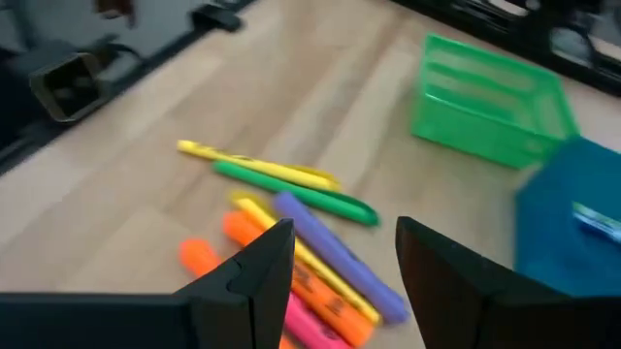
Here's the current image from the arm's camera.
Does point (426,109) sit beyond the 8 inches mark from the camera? yes
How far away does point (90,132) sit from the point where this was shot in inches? The camera is 10 inches from point (90,132).
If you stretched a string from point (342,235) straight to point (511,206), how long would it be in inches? approx 7 inches
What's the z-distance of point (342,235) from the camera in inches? Looks like 9 inches.
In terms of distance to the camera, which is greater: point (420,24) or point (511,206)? Point (420,24) is further.
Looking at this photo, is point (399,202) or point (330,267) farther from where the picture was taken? Point (399,202) is further.
